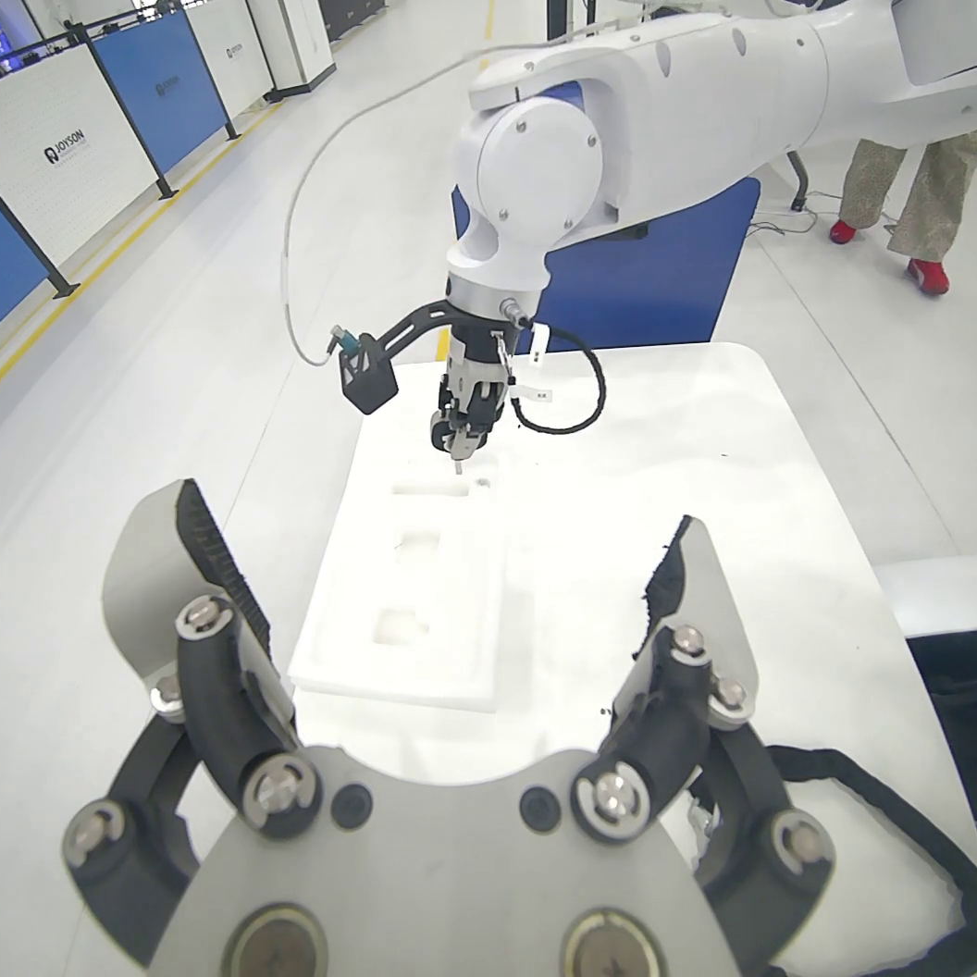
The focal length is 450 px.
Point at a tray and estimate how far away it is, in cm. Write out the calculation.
Pixel: (408, 590)
Endpoints: (320, 569), (503, 582)
Span in pixels = sqrt((503 - 320)^2 + (582 - 569)^2) = 183 px
Actual span: about 20.0 cm
Depth = focal length * actual span / span in pixels = 450 * 20.0 / 183 = 49.2 cm
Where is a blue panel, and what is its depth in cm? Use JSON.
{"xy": [649, 277], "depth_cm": 64.2}
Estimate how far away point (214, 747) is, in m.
0.069
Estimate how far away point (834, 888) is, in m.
0.295
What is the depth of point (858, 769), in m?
0.319
